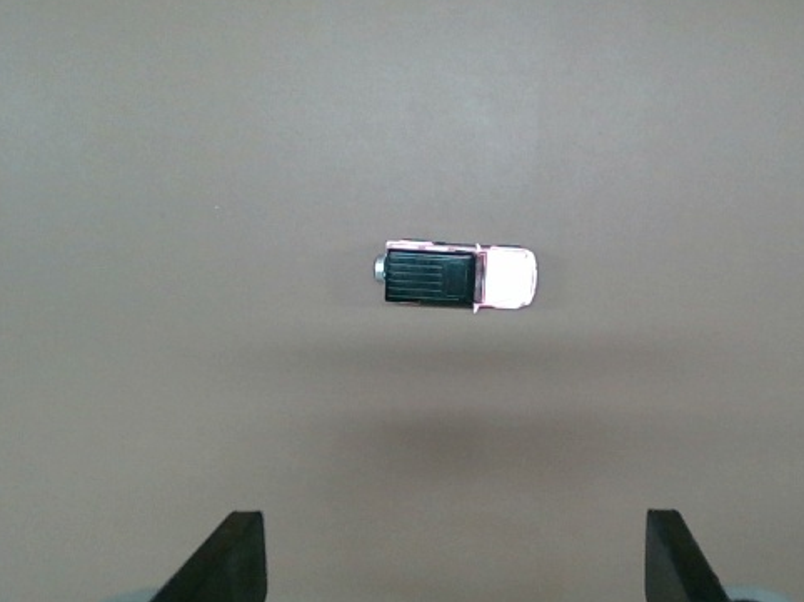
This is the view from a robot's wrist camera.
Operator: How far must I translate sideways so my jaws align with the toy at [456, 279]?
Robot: For the toy at [456, 279]: 23 mm to the left.
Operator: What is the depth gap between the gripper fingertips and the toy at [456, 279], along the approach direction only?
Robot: Estimated 354 mm.
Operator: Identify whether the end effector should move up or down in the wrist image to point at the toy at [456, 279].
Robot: Camera frame says up.
